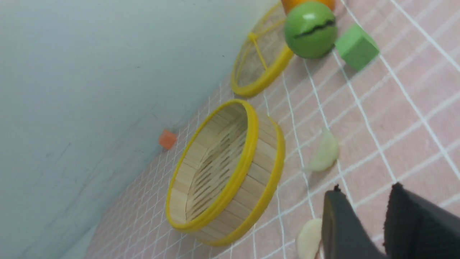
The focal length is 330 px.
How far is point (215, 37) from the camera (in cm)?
76.4
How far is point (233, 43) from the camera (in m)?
0.780
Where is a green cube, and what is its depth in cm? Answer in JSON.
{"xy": [357, 47], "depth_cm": 39.0}
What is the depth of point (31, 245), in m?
1.089
